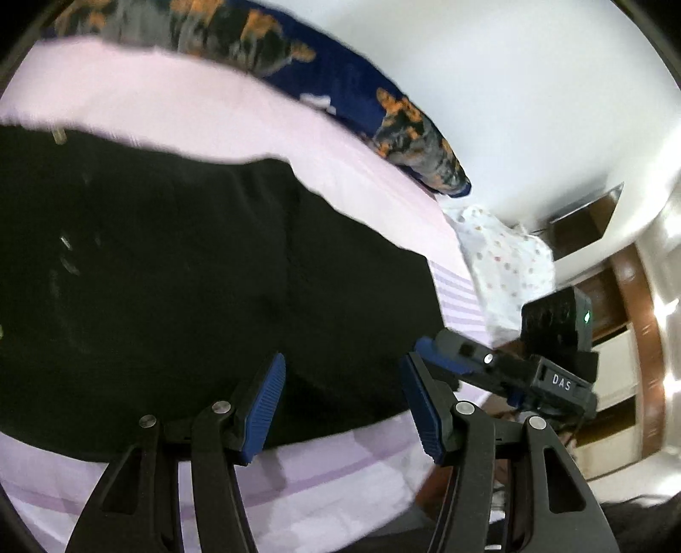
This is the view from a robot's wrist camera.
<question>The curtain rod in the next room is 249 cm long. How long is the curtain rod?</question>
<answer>The curtain rod is 249 cm long.</answer>
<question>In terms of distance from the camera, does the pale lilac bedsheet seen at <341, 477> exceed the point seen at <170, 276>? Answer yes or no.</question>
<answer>yes</answer>
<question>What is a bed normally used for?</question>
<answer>A bed is normally used for sleeping or resting.</answer>
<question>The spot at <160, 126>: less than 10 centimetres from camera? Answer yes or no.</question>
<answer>no</answer>
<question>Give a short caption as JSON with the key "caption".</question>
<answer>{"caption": "Gripper with blue finger pads over dark fabric on a bed"}</answer>
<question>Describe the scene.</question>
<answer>A piece of dark fabric is spread on a pale pink and lilac bed, with a navy patterned fabric item along the far side. Black gripper fingers with blue pads are in the foreground. A white wall and brown-framed shelving are in the background.</answer>
